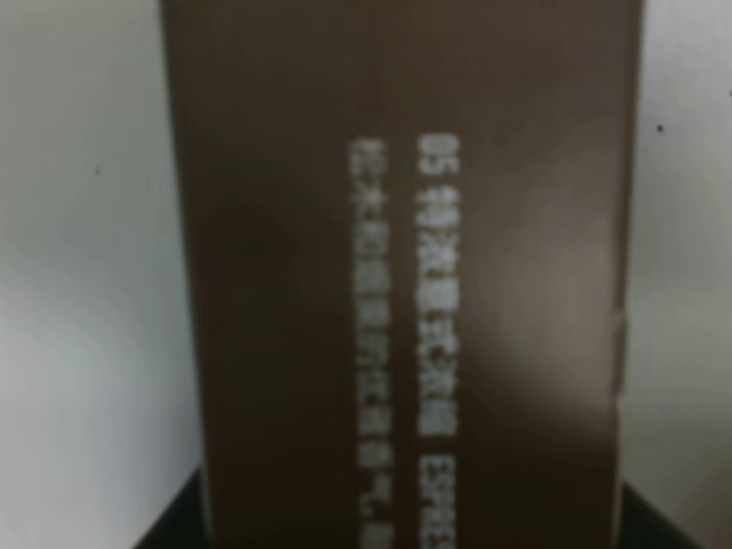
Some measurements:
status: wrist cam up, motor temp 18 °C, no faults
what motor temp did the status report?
The status reported a motor temp of 18 °C.
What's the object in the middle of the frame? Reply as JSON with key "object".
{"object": "dark brown box with pale printed text"}
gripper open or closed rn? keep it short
can't tell, jaws not clearly visible
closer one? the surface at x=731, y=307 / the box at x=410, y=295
The box at x=410, y=295 is nearer the lens.
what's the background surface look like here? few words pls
plain pale grey, few dark specks
